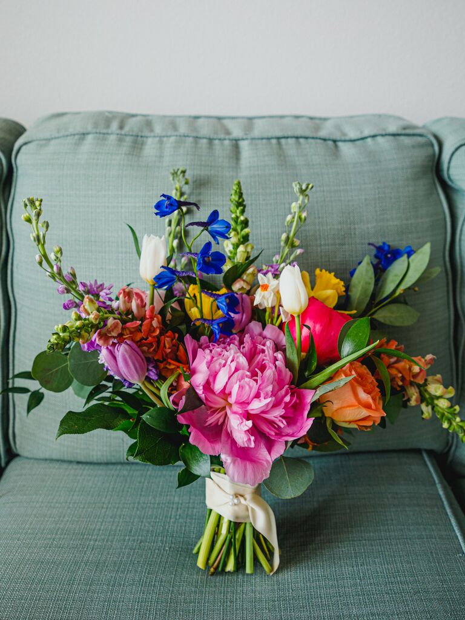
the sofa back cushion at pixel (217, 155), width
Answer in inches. 26.6 inches
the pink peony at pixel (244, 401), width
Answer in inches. 5.9 inches
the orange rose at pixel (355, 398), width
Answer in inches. 2.9 inches
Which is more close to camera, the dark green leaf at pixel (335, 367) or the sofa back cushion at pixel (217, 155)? the dark green leaf
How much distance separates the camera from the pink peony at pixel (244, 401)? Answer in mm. 779 millimeters
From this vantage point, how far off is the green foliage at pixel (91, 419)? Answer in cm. 85.5 centimeters
